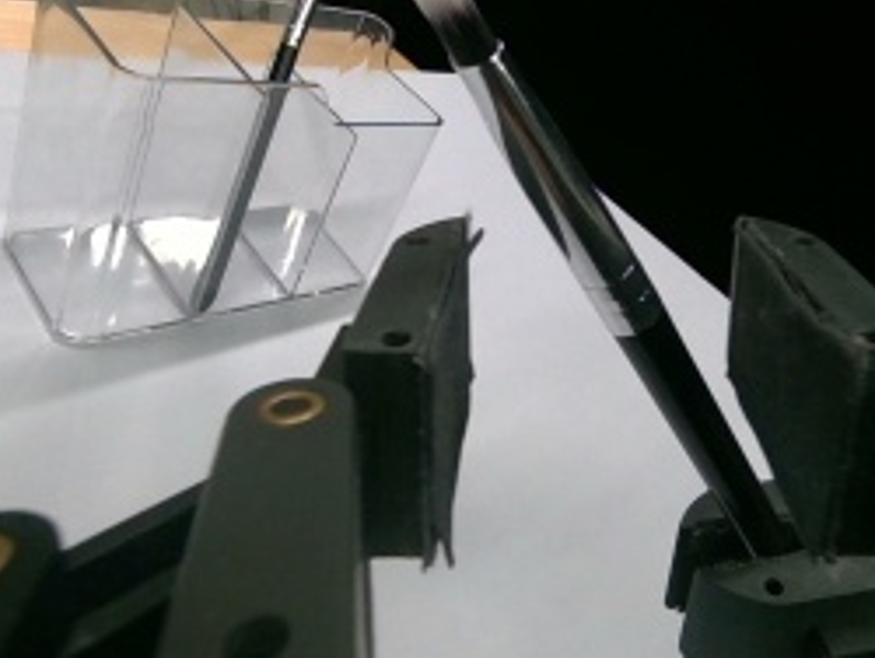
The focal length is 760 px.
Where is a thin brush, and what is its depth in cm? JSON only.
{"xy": [558, 187], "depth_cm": 8.6}
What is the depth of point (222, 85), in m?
0.215
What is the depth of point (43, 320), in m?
0.245
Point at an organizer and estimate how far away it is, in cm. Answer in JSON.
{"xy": [152, 92], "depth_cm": 20.2}
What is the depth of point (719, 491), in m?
0.119
